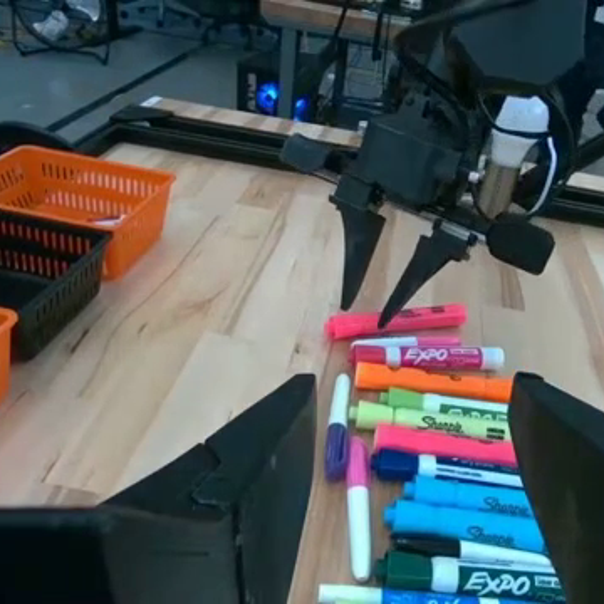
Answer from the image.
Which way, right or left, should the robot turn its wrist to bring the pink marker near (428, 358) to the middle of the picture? right
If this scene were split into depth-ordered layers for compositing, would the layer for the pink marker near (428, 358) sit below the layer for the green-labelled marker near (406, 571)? yes
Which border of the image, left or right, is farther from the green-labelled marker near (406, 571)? left
